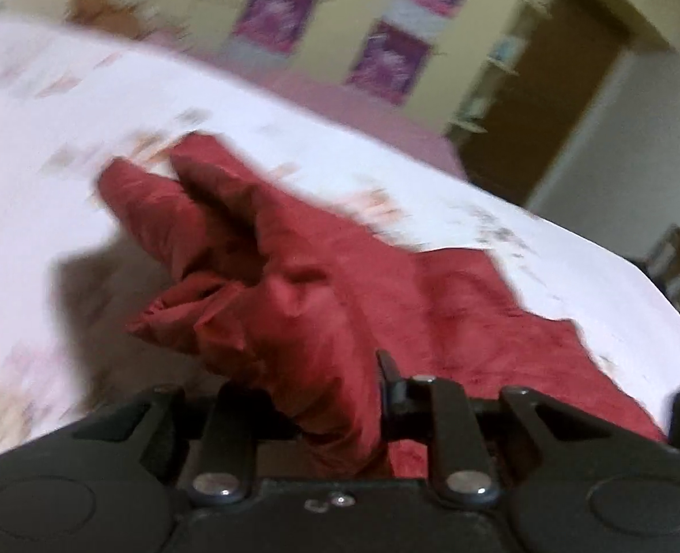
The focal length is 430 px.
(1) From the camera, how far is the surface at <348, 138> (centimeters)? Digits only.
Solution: 70.3
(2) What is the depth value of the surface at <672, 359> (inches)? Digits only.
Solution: 25.4
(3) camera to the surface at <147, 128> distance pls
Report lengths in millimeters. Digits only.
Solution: 443
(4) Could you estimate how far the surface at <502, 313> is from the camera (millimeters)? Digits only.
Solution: 396
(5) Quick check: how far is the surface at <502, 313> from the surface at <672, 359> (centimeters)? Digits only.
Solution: 57.0
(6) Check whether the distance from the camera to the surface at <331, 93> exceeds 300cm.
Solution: no
